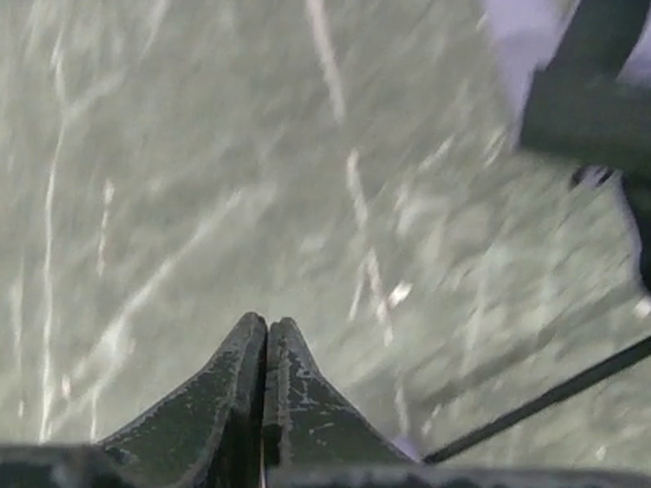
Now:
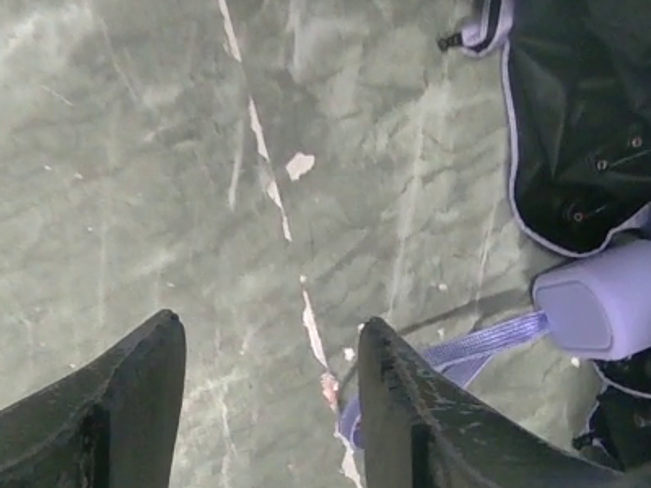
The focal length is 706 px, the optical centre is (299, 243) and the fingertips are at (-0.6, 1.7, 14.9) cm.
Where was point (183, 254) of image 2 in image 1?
[317, 348]
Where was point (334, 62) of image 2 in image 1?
[426, 227]
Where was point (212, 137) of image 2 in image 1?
[343, 272]
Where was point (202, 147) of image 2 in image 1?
[336, 278]
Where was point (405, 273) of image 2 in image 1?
[467, 374]
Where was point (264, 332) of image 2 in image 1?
[368, 404]
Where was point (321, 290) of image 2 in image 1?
[409, 381]
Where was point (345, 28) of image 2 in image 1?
[435, 205]
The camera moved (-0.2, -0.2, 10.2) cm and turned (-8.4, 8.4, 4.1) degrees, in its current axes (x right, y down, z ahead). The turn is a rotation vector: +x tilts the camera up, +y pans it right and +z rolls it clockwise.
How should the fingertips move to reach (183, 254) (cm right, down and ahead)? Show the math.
Match in image 1: (317, 348)
Lens distortion: small
Without the rotation = (317, 348) rotated by (8.4, -8.4, -4.1) degrees = (217, 246)
Parallax in x = 217 - 183 = 34 px
Pixels from centre = 217 - 299 = -82 px
Depth = (focal length · move right - pixels from centre · move ahead) / parallax = (706 · (-0.2) - (-82) · 10.2) / 34 = (-141.2 - (-836.4)) / 34 = 695.2 / 34 = 20.4 cm
Right of the camera = (x - centre x) · depth / focal length = (183 - 299) · 20.4 / 706 = -3.4 cm
Down from the camera = (y - centre y) · depth / focal length = (254 - 243) · 20.4 / 706 = 0.3 cm
Offset = (right, down, depth) - fingertips = (-3.4, 0.3, 20.4) - (-0.6, 1.7, 14.9) = (-2.8, -1.4, 5.5) cm
If I closed now, would that point be between the fingertips? no
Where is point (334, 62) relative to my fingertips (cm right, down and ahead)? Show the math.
Match in image 1: (426, 227)
Lens distortion: small
Without the rotation = (426, 227) rotated by (8.4, -8.4, -4.1) degrees = (317, 118)
Parallax in y = 118 - 62 = 56 px
Pixels from centre = 118 - 243 = -125 px
Depth = (focal length · move down - pixels from centre · move ahead) / parallax = (706 · (-0.2) - (-125) · 10.2) / 56 = (-141.2 - (-1275)) / 56 = 1133.8 / 56 = 20.2 cm
Right of the camera = (x - centre x) · depth / focal length = (334 - 299) · 20.2 / 706 = 1.0 cm
Down from the camera = (y - centre y) · depth / focal length = (62 - 243) · 20.2 / 706 = -5.2 cm
Offset = (right, down, depth) - fingertips = (1.0, -5.2, 20.2) - (-0.6, 1.7, 14.9) = (1.6, -6.9, 5.3) cm
If I closed now, would that point be between the fingertips? no
